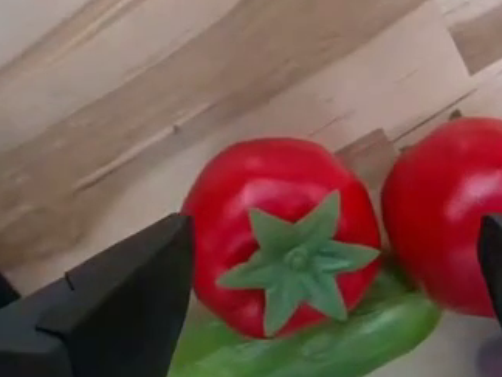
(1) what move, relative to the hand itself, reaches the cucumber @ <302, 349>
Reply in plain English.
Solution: The cucumber @ <302, 349> is 0.8 cm left, 8.6 cm down and 6.3 cm forward.
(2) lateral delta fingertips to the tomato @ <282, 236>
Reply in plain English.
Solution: It's 1.5 cm left.
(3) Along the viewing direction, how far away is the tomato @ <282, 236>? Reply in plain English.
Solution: Roughly 15.1 cm.
